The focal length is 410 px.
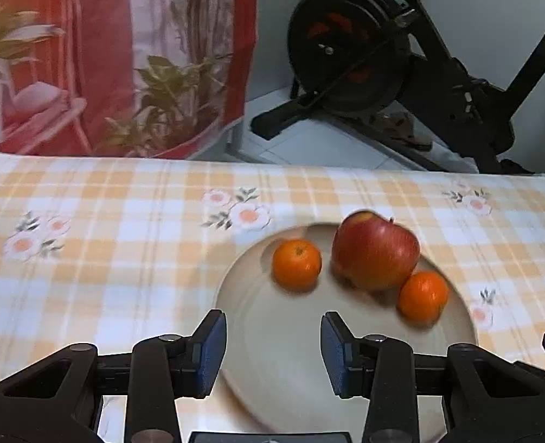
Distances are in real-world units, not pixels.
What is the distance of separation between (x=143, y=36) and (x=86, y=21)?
138mm

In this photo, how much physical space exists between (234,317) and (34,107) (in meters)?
0.454

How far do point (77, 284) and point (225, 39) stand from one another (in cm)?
70.0

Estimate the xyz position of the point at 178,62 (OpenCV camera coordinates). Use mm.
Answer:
(-186, -316, 749)

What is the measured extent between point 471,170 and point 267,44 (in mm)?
894

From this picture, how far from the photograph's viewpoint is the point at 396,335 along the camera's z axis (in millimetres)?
295

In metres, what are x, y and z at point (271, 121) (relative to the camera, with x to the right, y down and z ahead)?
(-0.002, -0.350, 1.396)

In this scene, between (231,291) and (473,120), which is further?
(473,120)

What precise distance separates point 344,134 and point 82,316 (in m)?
1.305

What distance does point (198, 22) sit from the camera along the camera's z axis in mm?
737

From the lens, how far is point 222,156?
109.8cm

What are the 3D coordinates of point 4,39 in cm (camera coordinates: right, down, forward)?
(-34.6, -23.6, 40.2)

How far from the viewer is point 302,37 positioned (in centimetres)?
133.4

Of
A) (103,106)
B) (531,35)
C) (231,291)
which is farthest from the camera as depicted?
(531,35)

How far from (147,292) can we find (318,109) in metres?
1.299

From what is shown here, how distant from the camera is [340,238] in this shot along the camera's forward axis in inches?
12.27

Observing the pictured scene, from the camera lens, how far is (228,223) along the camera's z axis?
0.370 meters

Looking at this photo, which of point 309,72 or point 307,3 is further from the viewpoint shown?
point 309,72

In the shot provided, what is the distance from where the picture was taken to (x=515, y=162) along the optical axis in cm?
130.5

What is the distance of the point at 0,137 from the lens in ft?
1.521

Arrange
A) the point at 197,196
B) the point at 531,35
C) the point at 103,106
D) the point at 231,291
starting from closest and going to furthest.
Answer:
the point at 231,291, the point at 197,196, the point at 103,106, the point at 531,35

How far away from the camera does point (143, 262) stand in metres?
0.324
